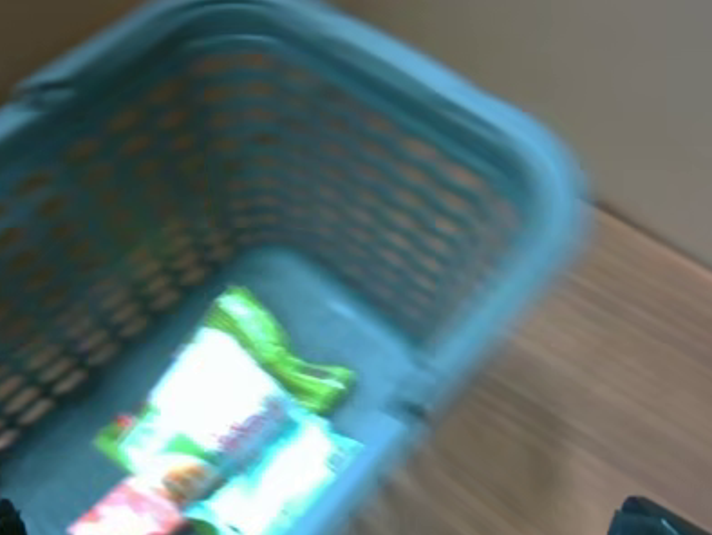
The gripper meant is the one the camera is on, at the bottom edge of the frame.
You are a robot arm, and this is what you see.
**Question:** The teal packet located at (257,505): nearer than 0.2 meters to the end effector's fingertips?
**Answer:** No.

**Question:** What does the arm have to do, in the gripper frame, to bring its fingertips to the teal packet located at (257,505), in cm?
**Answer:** Left by 5 centimeters / down by 24 centimeters / forward by 26 centimeters.

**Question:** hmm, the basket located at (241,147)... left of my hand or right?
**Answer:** Left.

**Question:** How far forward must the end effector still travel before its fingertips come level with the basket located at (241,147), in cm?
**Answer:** 41 centimeters.

